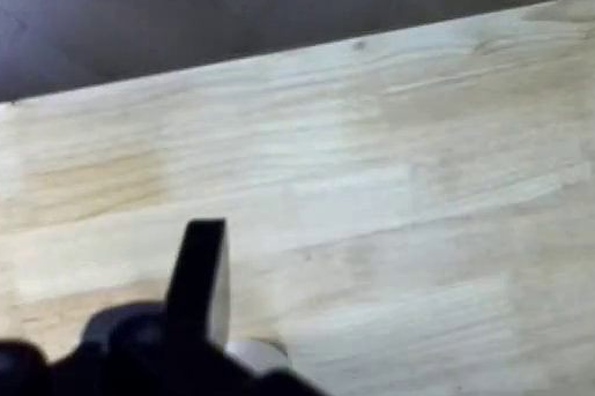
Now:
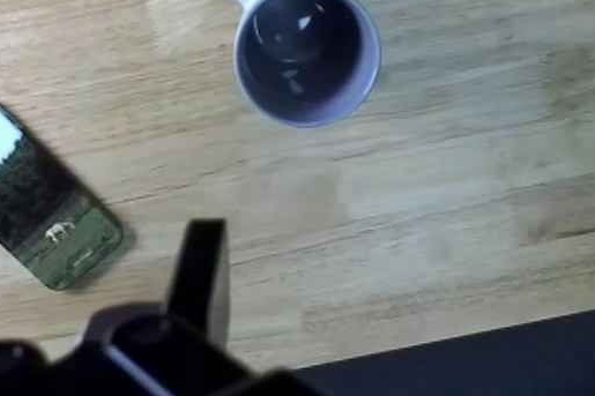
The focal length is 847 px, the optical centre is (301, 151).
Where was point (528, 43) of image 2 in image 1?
[478, 393]
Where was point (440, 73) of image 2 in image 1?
out of view
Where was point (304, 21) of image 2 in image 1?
hidden
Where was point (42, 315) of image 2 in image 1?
out of view
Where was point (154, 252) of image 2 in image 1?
out of view
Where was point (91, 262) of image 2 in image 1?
out of view
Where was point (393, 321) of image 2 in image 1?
out of view
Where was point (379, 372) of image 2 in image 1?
out of view
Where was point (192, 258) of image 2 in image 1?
on the gripper
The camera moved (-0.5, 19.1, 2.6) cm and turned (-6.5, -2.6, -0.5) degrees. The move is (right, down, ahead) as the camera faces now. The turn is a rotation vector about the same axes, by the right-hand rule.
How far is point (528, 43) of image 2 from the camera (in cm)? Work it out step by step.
In image 1: (478, 393)
Lens distortion: small
Without the rotation = (478, 393) rotated by (6.5, 2.6, 0.5) degrees = (512, 295)
Parallax in y = 295 − 43 = 252 px
Pixels from centre = 295 − 151 = 144 px
Depth = (focal length × move down − pixels from centre × move ahead) / parallax = (847 × 19.1 − 144 × 2.6) / 252 = (16177.7 − 374.4) / 252 = 15803.3 / 252 = 62.7 cm
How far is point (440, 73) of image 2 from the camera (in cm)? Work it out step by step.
In image 1: out of view, so can't triangulate
Depth ≈ 62.6 cm
